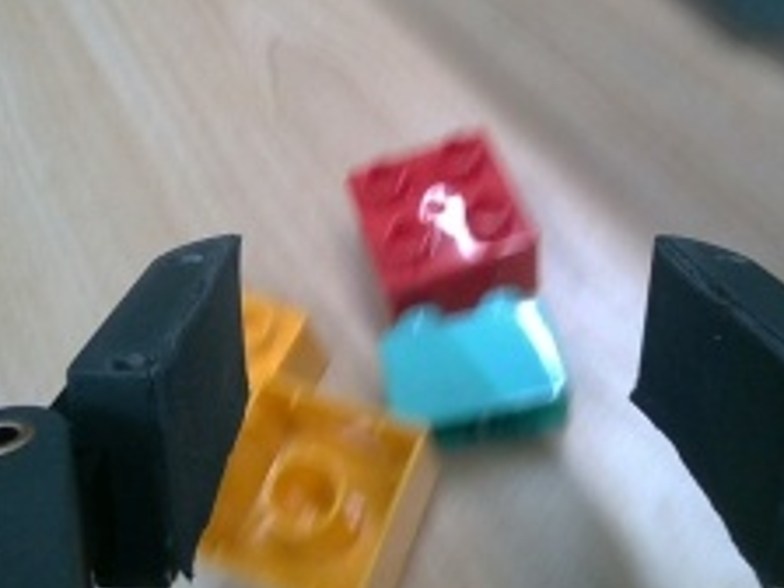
Edge to edge, the little teal block spans 3.1 centimeters.
